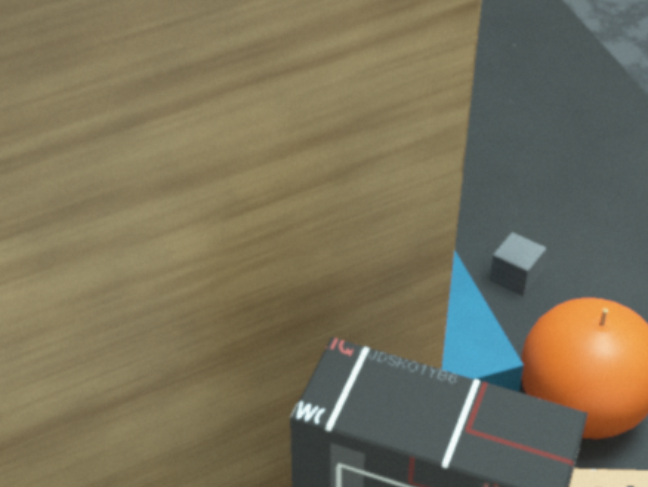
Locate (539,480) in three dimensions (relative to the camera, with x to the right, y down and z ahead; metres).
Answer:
(0.066, 0.073, 0.377)

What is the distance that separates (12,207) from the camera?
340 millimetres

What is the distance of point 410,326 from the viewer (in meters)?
0.473

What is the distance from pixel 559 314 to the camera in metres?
0.596

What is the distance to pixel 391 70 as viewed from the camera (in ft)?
1.243

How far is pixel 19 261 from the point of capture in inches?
13.92

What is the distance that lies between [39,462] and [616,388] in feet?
0.924

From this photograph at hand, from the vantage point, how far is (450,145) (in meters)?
0.416

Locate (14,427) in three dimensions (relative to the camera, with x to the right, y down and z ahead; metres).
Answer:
(-0.101, 0.060, 0.398)

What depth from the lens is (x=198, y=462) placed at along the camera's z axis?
0.462 meters

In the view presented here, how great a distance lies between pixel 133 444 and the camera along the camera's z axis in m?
0.435

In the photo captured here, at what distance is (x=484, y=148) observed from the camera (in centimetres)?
77.5

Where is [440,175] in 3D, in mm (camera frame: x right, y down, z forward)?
(40, -24, 423)
